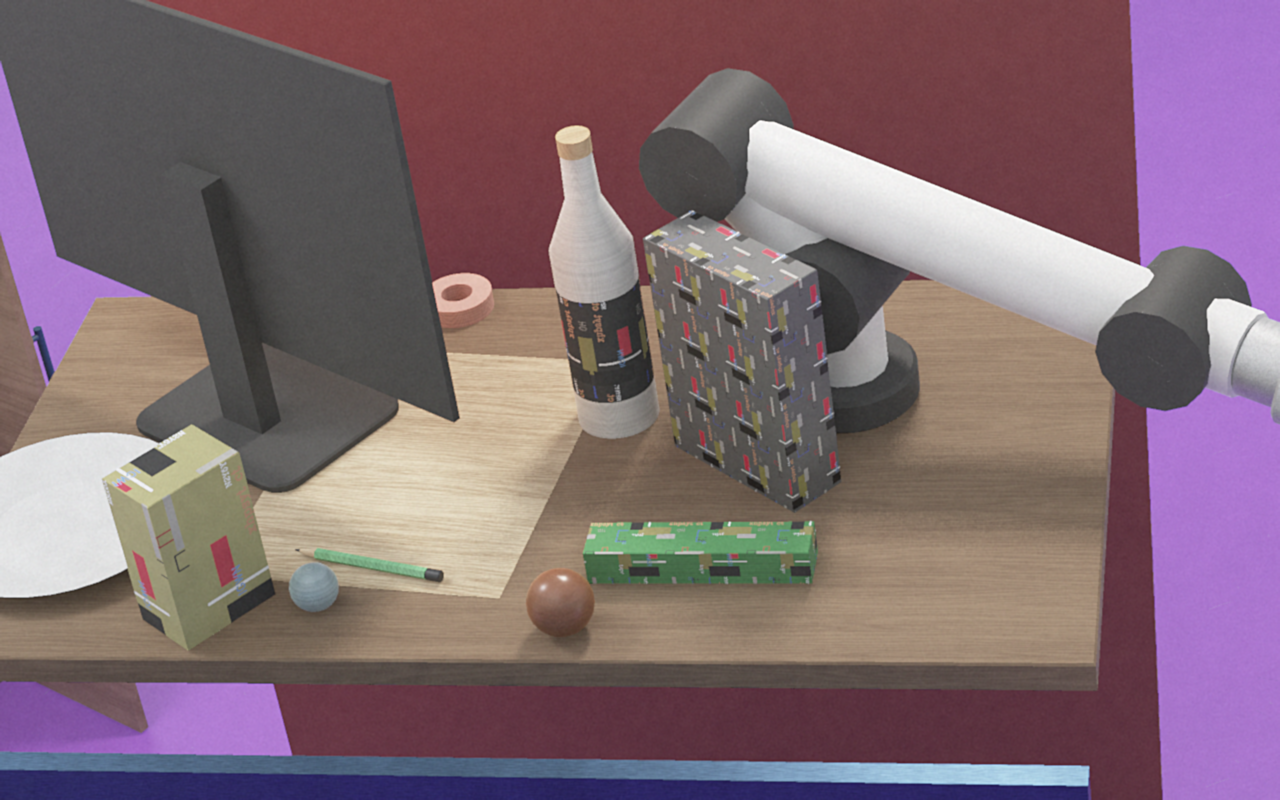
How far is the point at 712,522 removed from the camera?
100.32 inches

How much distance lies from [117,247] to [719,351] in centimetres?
64.2

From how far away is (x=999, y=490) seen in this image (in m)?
2.588

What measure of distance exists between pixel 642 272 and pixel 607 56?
263mm

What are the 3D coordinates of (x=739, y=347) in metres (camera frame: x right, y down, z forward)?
(0.085, -0.045, 2.540)

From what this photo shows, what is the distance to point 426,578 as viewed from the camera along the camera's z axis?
2583mm

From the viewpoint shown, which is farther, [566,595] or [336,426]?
[336,426]

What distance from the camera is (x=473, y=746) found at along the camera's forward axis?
3620mm

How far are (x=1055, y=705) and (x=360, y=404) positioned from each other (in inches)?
40.59

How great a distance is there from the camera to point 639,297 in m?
2.671

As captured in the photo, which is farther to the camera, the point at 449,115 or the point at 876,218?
the point at 449,115

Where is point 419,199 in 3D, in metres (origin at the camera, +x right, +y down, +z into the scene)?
(-0.235, -0.214, 3.161)

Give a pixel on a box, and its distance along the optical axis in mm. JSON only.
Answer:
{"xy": [744, 359], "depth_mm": 2543}

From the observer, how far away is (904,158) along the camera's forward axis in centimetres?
303.3

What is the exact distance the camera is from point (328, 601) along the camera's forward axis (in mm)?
2557

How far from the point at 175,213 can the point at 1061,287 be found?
800mm

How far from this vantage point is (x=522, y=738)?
141.68 inches

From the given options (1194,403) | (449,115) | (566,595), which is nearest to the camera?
(566,595)
